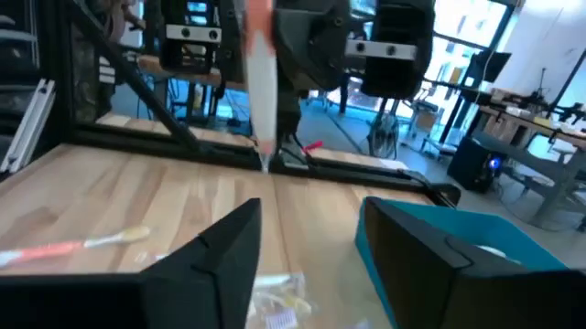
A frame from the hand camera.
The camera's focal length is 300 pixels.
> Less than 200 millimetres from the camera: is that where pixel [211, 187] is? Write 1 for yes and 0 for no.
0
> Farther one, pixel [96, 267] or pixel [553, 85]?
Pixel [553, 85].
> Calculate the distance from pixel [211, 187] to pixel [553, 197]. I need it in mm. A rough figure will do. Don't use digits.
Three thousand two hundred seventy-six millimetres.
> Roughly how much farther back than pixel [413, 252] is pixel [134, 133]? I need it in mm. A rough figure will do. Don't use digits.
Five hundred three millimetres.
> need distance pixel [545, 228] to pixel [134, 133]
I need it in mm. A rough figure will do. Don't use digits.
Three thousand three hundred thirty-six millimetres.
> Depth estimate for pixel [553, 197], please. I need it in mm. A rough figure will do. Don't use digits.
Two thousand six hundred thirty-three millimetres.
